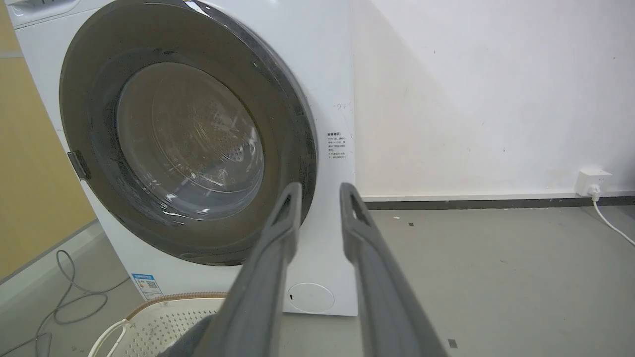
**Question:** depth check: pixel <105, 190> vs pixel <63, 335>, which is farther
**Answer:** I'd go with pixel <63, 335>.

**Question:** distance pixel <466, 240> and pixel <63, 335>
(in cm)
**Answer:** About 129.0 centimeters.

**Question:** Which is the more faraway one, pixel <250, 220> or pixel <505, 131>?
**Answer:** Pixel <505, 131> lies farther out.

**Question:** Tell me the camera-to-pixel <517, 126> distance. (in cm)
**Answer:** Estimated at 85.1 centimeters.

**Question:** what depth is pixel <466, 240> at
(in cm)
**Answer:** It's roughly 84.9 centimeters from the lens.

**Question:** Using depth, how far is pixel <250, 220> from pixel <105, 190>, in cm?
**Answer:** About 31.2 centimeters, straight-line.

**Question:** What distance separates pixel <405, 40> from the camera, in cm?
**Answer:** It's roughly 78.0 centimeters from the lens.

